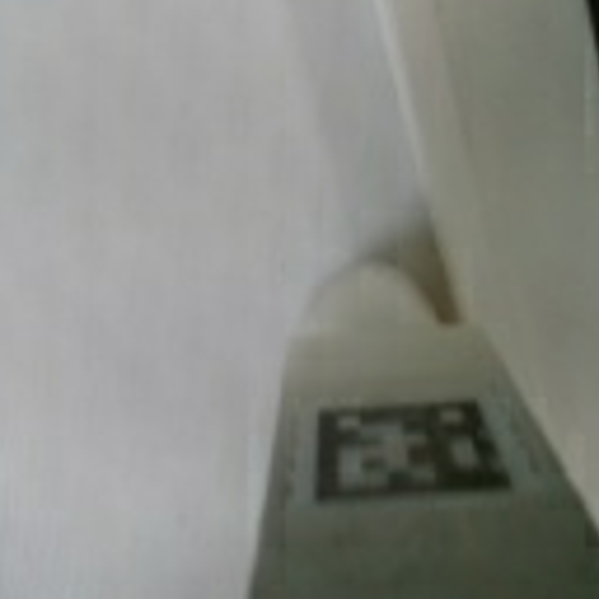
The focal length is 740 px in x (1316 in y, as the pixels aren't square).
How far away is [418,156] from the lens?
138 millimetres

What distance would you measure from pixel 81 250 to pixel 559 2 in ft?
0.286

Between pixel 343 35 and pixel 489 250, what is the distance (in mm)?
38

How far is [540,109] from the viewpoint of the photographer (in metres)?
0.111

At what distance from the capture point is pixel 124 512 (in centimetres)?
14.7

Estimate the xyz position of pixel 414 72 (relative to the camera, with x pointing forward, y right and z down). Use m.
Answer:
(0.111, 0.017, -0.019)

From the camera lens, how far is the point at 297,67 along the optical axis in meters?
0.136

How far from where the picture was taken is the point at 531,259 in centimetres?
11.4

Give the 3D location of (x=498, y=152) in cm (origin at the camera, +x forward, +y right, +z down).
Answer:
(11.2, 3.1, -1.3)

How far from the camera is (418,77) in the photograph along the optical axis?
0.111 metres

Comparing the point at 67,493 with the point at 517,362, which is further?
the point at 67,493

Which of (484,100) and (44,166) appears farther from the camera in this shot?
(44,166)

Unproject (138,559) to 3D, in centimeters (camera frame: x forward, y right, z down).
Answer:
(14.8, -3.2, 2.9)

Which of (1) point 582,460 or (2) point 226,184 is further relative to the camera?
(2) point 226,184

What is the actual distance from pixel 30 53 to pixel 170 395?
4.2cm

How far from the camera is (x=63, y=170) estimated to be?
0.139 metres

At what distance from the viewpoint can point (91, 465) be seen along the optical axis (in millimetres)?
146

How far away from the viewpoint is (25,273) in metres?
0.142

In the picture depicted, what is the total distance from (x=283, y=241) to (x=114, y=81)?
0.034m

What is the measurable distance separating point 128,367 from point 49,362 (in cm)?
1.4
